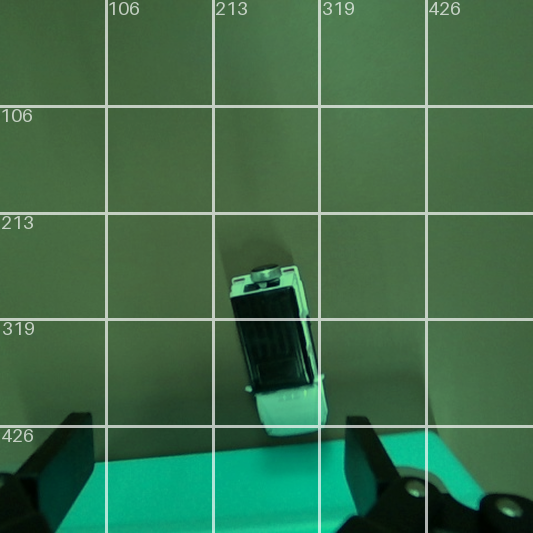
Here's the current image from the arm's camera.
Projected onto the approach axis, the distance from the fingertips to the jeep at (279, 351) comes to 125 mm.
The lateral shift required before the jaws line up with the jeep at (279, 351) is 31 mm to the right.
